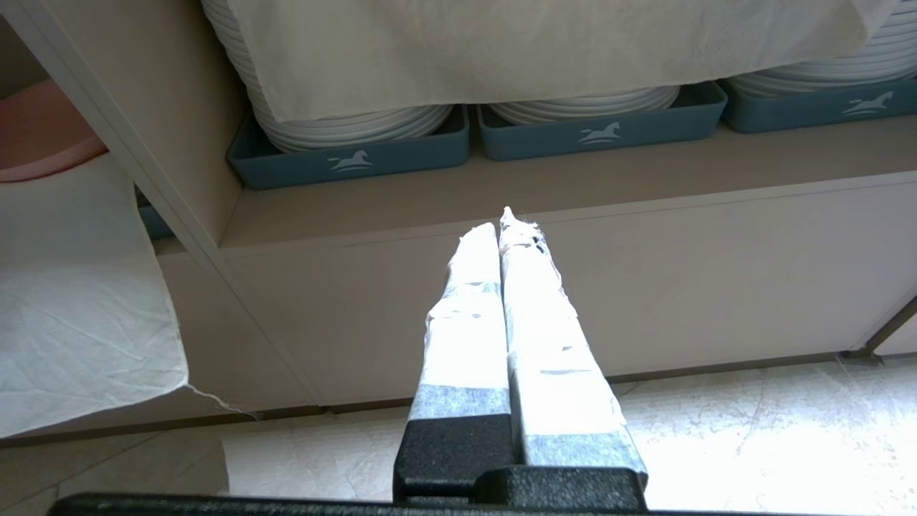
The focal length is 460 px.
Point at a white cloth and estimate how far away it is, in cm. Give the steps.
Pixel: (352, 56)
Endpoints: (253, 60), (804, 60)
Size in the image = 804 - 253 = 551 px
Actual size ≈ 48.5 cm
Distance from the camera = focal length * actual size / size in the image = 460 * 48.5 / 551 = 40.5 cm
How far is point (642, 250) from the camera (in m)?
0.458
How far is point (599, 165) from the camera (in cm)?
45.4
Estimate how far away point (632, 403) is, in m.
0.651
